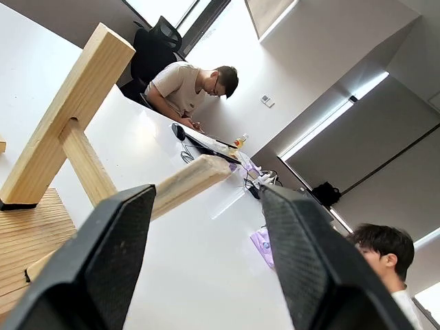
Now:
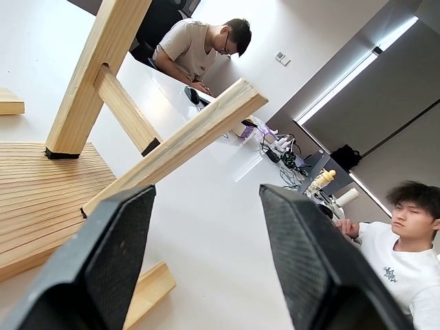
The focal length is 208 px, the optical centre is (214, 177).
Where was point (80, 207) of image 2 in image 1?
[25, 268]
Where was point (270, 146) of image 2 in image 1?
[253, 181]
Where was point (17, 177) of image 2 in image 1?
out of view
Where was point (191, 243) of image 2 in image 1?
[155, 302]
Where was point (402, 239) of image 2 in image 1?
hidden
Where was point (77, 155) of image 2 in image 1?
[34, 205]
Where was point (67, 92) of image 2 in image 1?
[29, 143]
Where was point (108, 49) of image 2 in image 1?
[77, 105]
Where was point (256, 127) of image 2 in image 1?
[240, 164]
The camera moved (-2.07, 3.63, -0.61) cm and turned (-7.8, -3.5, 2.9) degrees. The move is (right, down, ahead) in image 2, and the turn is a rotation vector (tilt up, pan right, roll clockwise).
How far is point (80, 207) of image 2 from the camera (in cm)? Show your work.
In image 1: (25, 268)
Lens distortion: small
Without the rotation = (25, 268) rotated by (7.8, 3.5, -2.9) degrees = (59, 241)
Parallax in y = 241 − 207 = 34 px
Pixels from centre = 241 − 177 = 64 px
Depth = (focal length × move down − pixels from centre × move ahead) ÷ parallax = (208 × 3.63 − 64 × (-0.61)) ÷ 34 = (755.04 − (-39.04)) ÷ 34 = 794.08 ÷ 34 = 23.4 cm
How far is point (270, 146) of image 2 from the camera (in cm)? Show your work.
In image 1: (253, 181)
Lens distortion: small
Without the rotation = (253, 181) rotated by (7.8, 3.5, -2.9) degrees = (266, 150)
Parallax in x = 266 − 270 = -4 px, too small to triangulate
Estimated depth ≈ 142.9 cm
